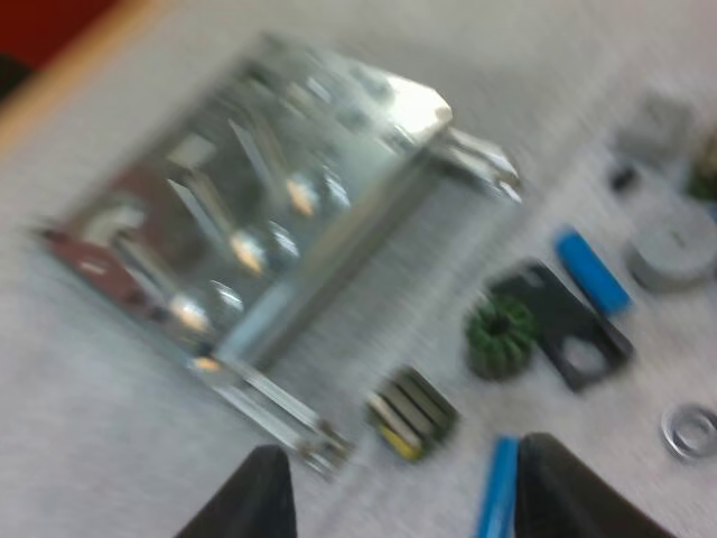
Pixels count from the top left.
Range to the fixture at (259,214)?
43.5 cm.
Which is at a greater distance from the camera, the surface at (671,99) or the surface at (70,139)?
The surface at (70,139).
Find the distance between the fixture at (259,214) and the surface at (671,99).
30.0 cm.
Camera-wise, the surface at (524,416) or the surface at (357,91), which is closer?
The surface at (524,416).
